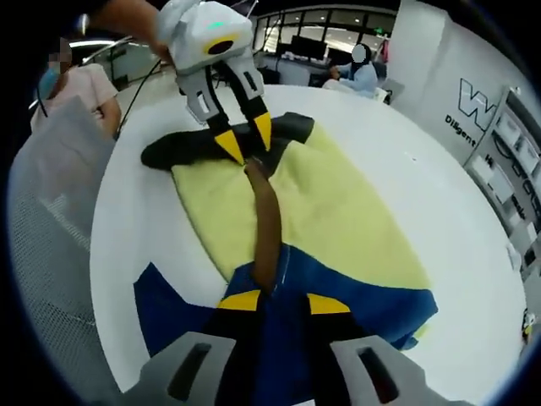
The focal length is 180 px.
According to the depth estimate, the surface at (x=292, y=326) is 0.100m from the camera.
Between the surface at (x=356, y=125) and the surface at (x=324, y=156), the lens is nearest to the surface at (x=324, y=156).
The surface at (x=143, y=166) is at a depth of 0.187m.
